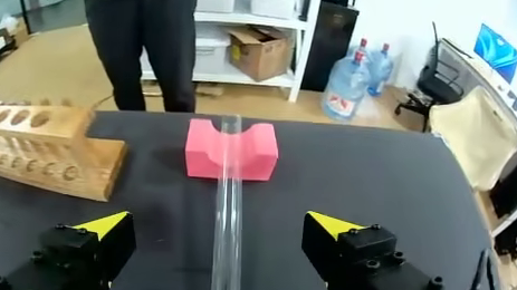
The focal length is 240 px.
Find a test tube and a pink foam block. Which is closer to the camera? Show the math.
Test tube: at (222, 224), depth ≈ 18.9 cm
Pink foam block: at (204, 141), depth ≈ 20.9 cm
Compare the depths: 18.9 < 20.9
Closer: test tube
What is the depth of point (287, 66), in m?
1.54
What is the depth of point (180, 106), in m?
0.90
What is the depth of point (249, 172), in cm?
21.6
